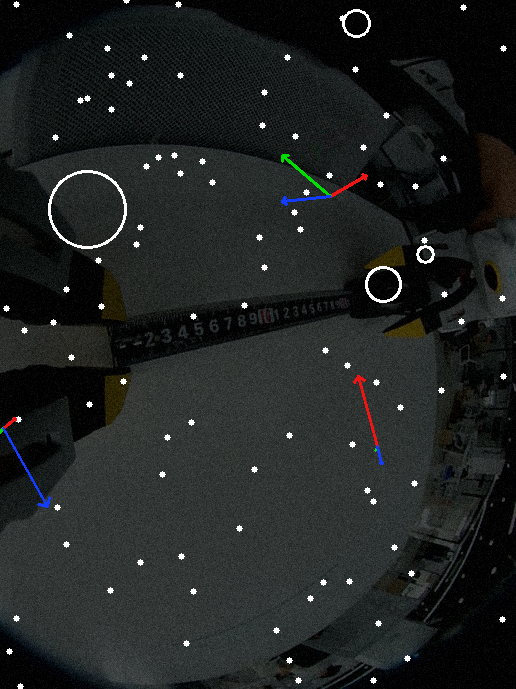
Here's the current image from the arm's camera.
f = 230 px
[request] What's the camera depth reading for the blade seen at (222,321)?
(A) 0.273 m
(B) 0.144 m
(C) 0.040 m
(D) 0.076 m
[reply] B
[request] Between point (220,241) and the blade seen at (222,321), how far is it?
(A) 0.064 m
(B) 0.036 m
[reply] A
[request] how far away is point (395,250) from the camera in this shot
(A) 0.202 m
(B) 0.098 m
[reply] A
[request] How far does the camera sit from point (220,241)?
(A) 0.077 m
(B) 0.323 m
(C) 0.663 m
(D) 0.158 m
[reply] D
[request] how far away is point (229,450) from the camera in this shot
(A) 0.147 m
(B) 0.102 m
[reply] A
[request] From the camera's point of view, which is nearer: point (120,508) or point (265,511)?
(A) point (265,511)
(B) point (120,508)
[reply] B
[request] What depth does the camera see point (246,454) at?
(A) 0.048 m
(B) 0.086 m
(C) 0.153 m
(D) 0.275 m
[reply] C
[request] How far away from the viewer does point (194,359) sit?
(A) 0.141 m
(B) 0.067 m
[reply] A
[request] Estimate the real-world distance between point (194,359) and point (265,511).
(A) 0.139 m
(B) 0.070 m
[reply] A
